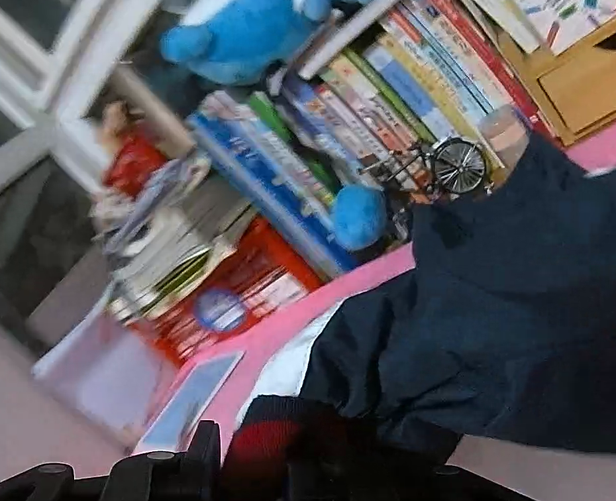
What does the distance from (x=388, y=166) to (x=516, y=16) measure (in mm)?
241

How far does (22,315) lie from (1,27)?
2.058ft

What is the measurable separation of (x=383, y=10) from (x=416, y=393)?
1.276 ft

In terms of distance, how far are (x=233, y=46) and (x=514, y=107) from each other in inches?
12.63

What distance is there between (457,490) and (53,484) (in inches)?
2.81

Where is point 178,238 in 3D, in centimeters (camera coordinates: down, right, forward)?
(-1.7, -16.1, 61.1)

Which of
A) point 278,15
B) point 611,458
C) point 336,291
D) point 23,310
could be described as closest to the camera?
point 611,458

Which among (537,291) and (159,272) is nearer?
(537,291)

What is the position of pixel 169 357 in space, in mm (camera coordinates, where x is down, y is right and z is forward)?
(190, -248, 852)

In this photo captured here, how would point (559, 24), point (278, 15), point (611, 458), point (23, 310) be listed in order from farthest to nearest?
point (23, 310)
point (278, 15)
point (559, 24)
point (611, 458)

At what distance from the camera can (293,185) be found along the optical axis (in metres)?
0.62

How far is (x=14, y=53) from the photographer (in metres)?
0.86

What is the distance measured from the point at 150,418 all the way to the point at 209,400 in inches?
7.64

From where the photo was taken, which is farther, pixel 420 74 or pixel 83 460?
pixel 83 460

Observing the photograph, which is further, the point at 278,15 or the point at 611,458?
the point at 278,15

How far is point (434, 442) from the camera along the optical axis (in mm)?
283

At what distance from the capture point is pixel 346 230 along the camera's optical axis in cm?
58.3

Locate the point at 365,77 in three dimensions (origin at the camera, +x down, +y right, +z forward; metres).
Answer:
(-0.200, 0.070, 0.550)

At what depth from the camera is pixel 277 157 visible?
60.6 centimetres

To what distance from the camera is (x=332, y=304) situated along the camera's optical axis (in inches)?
23.56

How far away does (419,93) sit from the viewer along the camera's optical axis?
553mm

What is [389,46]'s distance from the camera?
0.53 metres

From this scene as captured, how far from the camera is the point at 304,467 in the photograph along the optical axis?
3.67 inches
